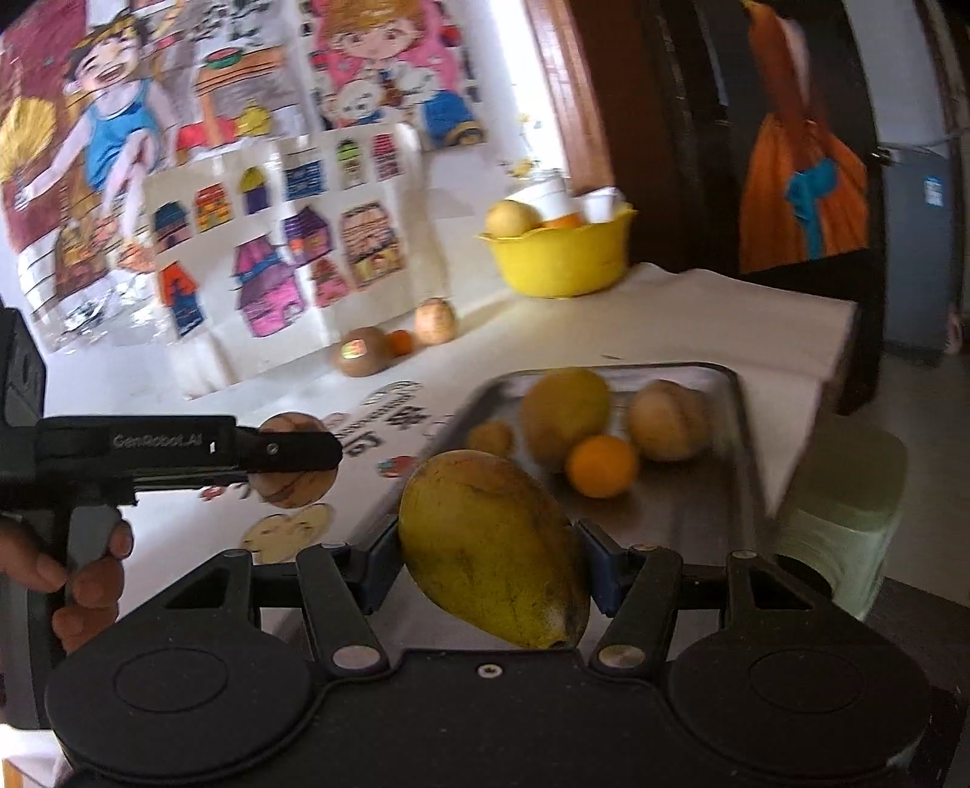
dist the small orange at (601, 466) to the tray at (702, 507) (centimeters):
5.6
breadth of the small orange at (601, 466) (centimeters):
3.7
